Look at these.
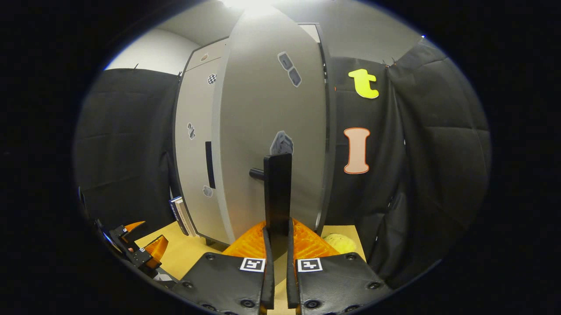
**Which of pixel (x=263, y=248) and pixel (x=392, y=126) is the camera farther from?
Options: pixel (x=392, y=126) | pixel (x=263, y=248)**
pixel (x=392, y=126)

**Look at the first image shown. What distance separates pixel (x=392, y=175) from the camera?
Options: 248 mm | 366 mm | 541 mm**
541 mm

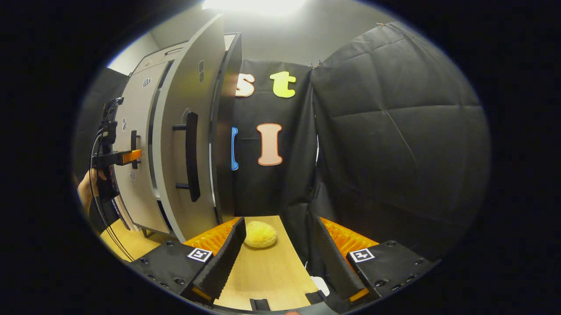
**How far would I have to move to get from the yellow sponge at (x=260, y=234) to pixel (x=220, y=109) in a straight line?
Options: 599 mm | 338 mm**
599 mm

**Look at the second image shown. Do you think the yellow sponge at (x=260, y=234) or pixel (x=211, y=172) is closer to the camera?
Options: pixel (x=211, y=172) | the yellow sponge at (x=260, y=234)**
pixel (x=211, y=172)

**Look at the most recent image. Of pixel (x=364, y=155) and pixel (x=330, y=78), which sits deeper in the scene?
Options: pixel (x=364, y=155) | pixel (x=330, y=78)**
pixel (x=330, y=78)

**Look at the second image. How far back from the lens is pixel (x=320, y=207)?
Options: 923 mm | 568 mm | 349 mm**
923 mm

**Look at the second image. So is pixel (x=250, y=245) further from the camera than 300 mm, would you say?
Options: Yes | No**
Yes

